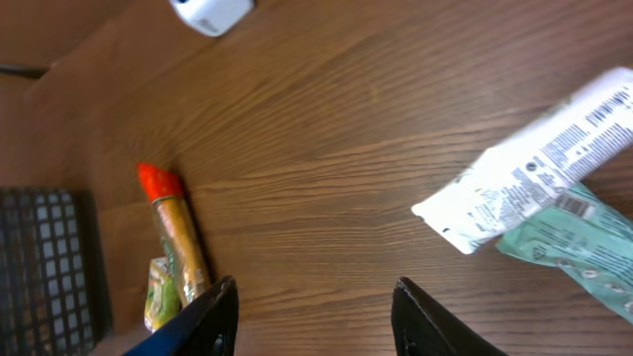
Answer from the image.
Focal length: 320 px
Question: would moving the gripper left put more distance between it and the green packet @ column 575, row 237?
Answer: Yes.

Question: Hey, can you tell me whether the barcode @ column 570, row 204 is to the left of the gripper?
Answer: No.

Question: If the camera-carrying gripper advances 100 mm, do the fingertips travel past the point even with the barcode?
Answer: No.

